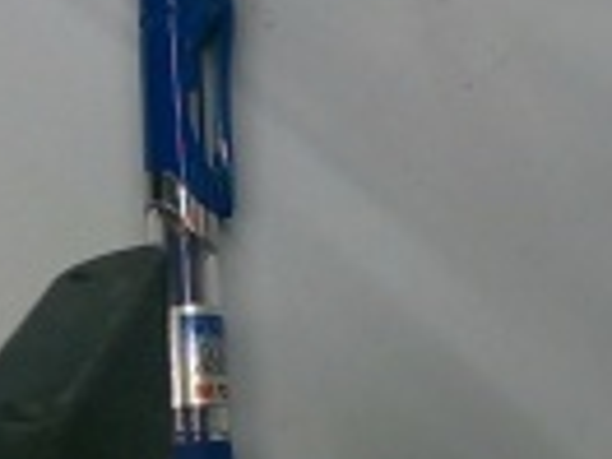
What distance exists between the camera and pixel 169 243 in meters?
0.161

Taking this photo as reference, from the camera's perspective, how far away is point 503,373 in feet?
0.521

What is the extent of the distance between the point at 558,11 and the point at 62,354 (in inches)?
4.92

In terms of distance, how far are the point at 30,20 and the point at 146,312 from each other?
106mm

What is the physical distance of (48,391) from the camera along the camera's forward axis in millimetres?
74

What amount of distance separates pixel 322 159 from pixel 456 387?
44 mm

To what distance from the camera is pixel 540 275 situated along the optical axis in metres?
0.163

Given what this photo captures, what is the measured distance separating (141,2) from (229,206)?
0.038m

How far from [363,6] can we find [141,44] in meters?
0.039

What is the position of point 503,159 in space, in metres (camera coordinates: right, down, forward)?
(0.033, -0.012, 0.169)

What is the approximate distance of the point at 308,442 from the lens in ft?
0.516

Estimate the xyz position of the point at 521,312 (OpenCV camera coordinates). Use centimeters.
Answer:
(3.5, 1.4, 16.1)

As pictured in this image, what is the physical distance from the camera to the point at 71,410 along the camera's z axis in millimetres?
72

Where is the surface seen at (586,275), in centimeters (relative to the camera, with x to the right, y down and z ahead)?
(4.6, 0.8, 16.2)

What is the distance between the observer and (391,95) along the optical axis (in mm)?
173

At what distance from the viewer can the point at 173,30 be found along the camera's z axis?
6.56 inches

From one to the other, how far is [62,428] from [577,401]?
0.348 feet

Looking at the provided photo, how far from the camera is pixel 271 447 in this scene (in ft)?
0.517
